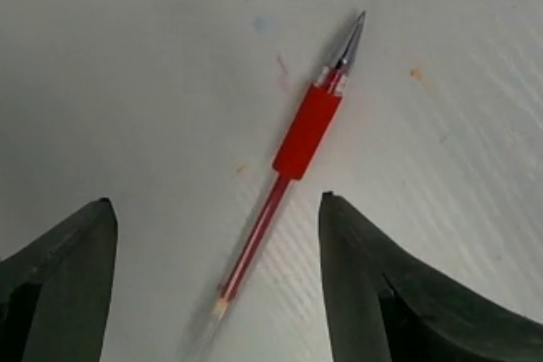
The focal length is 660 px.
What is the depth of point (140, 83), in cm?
21.9
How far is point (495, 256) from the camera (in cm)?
20.2
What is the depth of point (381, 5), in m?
0.195
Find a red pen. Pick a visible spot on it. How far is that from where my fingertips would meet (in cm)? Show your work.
Where the fingertips would meet: at (216, 211), depth ≈ 14.9 cm
Red pen: at (314, 113), depth ≈ 20.1 cm
Ahead = object depth − fingertip depth = 20.1 − 14.9 = 5.2 cm
Right of the fingertips ≈ 2.8 cm
Down from the fingertips ≈ -2.3 cm
Straight-line distance = √(ahead² + right² + down²) = √(5.2² + 2.8² + (-2.3)²) = 6.3 cm
